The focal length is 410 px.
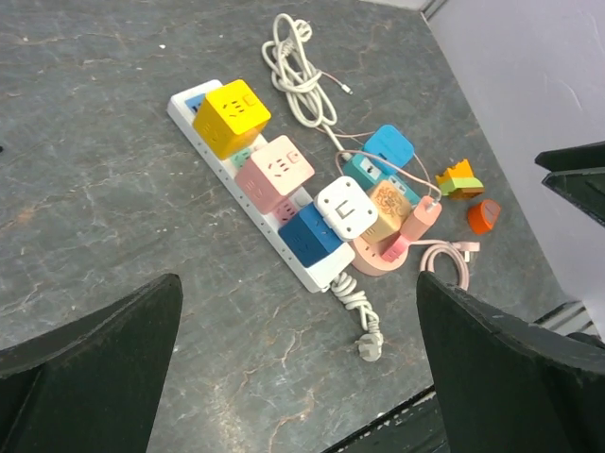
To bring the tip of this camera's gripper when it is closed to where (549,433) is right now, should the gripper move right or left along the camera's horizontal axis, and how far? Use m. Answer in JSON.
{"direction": "right", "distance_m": 0.044}

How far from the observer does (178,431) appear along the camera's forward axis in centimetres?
39.4

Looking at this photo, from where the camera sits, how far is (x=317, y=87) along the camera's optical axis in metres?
0.624

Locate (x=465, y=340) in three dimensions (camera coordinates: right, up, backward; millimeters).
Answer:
(41, -29, -103)

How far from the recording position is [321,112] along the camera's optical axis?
59.6 centimetres

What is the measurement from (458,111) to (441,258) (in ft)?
1.186

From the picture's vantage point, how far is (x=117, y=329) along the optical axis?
0.313ft

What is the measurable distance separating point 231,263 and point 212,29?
36.2 cm

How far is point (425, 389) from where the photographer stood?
55.2 cm

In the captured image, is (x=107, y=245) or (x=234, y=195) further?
(x=234, y=195)

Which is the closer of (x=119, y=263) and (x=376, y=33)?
(x=119, y=263)

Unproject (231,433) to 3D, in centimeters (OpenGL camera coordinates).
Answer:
(-7.3, -21.3, -41.6)

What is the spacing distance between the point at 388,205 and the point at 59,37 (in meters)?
0.448

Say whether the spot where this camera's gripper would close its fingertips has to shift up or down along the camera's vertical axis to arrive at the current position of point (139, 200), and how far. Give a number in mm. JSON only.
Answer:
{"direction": "up", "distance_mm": 48}

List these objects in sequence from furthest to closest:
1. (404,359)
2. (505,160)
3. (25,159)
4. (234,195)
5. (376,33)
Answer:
(505,160)
(376,33)
(404,359)
(234,195)
(25,159)

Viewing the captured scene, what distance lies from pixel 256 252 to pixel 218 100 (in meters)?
0.183

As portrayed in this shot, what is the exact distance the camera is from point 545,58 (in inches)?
30.86

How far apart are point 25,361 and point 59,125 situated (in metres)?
0.456

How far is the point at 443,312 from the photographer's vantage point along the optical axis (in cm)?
11.8

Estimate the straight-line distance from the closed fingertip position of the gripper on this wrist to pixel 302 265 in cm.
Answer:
34.8

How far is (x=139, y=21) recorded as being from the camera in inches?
21.58

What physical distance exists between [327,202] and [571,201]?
0.241m

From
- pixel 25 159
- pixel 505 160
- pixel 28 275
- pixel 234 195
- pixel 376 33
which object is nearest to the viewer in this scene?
pixel 28 275

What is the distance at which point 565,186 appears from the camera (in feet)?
1.280

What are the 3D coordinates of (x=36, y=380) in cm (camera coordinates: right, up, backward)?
(-4.4, -2.5, -6.6)

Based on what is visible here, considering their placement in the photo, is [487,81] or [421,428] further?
[487,81]

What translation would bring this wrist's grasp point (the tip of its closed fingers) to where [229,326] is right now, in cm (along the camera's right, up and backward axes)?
(-8.0, -9.2, -30.7)
